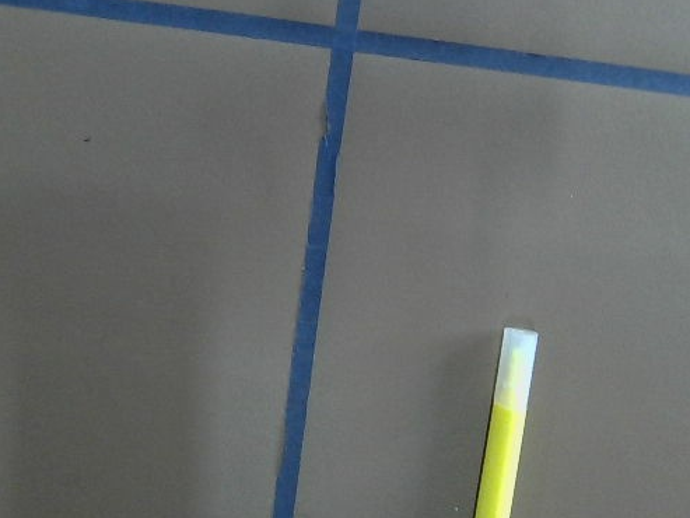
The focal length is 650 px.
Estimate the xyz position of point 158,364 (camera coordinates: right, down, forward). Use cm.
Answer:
(-8.7, 4.9, 30.4)

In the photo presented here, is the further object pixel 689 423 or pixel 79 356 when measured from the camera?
pixel 689 423

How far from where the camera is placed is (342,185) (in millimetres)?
300

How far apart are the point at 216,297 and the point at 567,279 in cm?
16.6

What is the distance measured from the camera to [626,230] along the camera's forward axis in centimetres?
31.0

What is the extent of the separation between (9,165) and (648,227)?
0.981 feet

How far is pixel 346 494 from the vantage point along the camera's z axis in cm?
31.7

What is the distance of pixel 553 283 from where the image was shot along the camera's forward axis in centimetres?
31.0

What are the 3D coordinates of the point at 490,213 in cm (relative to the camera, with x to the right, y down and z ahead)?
(6.8, -2.2, 30.5)

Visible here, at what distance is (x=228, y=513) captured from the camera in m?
0.314

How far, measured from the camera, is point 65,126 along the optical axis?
289mm

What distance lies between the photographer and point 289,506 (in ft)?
1.036

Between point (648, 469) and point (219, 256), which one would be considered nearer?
point (219, 256)

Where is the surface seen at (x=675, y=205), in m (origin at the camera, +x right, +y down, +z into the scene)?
(0.157, -0.026, 0.310)

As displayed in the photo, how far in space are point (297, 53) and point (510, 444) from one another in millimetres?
208

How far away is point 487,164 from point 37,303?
21.9 centimetres

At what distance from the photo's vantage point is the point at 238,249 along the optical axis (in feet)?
0.985

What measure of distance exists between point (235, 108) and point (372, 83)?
0.064m

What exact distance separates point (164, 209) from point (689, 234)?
248mm

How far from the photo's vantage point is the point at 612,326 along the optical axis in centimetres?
31.5
